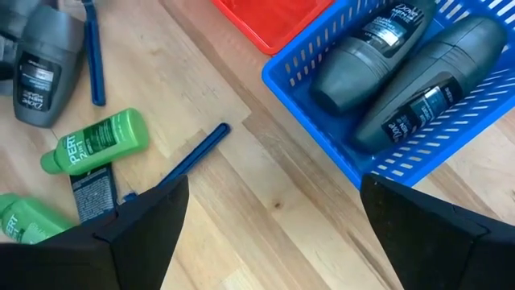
**Suppose the wrist-camera picture is spun 180 degrees. Of the green tube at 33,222 or the grey oval mini bottle at 451,64, which ends up closer to the image's top?**
the green tube

**Would a block dropped immediately to the image-right of the green tube crowd the space between the green tube and the grey oval mini bottle at 451,64?**
yes

**Suppose I flip the picture like a mirror. Where does the green tube land relative to the grey oval mini bottle at 451,64: left or right?**
right

**If you stood behind the camera looking the way it points, which hand would be on the side of the blue basket at 406,162: right or left?**
right

**If the camera pans steadily, which direction, left or right, keeps the blue basket at 406,162 in view the longest?**
right

